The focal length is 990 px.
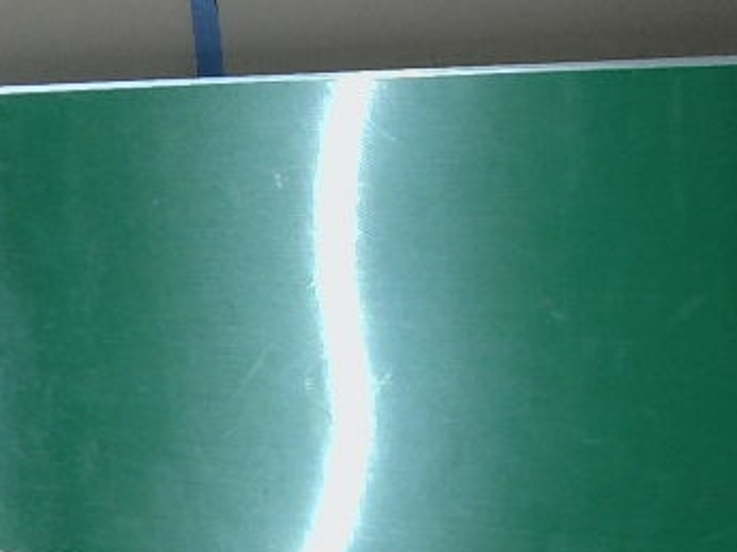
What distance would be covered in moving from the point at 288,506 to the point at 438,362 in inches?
2.58

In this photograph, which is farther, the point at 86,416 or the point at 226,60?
the point at 226,60

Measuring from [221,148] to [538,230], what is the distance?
0.297ft

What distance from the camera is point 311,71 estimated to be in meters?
0.334

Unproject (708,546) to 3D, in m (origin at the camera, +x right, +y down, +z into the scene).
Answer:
(0.086, 0.069, 0.248)

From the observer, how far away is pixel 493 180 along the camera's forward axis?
24.9cm

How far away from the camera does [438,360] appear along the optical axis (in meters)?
0.265

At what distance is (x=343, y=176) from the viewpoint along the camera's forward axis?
0.264 metres

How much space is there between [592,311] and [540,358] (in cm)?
1.9

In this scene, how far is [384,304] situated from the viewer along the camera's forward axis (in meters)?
0.268

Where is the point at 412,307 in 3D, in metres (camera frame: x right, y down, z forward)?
(0.012, 0.008, 0.265)

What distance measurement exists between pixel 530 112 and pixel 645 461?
9.4 cm

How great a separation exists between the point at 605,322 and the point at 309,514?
105 millimetres

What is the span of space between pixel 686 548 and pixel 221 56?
0.715 ft

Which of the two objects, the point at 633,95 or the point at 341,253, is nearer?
the point at 633,95

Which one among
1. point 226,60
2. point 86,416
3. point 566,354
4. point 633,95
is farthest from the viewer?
point 226,60

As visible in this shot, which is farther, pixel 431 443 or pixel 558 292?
pixel 431 443

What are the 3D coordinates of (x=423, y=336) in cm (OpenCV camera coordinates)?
(1.5, 1.6, 26.5)

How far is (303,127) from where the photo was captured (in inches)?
10.44

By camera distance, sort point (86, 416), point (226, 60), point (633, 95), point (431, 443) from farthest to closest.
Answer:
point (226, 60) → point (86, 416) → point (431, 443) → point (633, 95)

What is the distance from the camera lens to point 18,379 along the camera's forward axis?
1.046ft

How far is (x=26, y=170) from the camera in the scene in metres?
0.300

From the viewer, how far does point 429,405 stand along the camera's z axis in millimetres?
269
